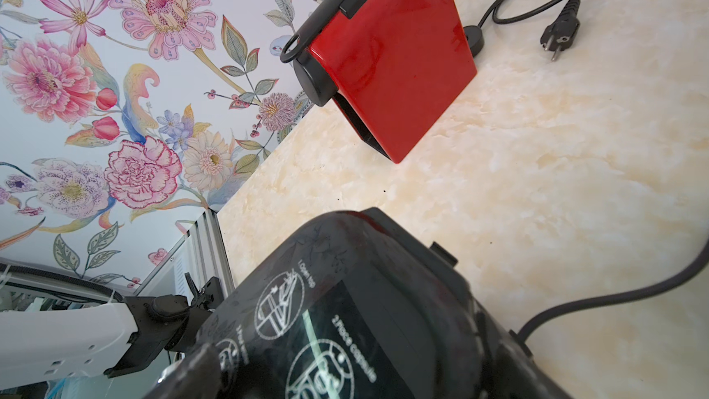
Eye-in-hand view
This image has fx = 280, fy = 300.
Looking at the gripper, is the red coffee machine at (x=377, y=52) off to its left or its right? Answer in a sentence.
I'm going with right.

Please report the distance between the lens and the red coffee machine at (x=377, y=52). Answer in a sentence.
The red coffee machine at (x=377, y=52) sits about 13.1 inches away.

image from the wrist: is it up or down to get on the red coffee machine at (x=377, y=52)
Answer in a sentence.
Shift up, then it points at the red coffee machine at (x=377, y=52).

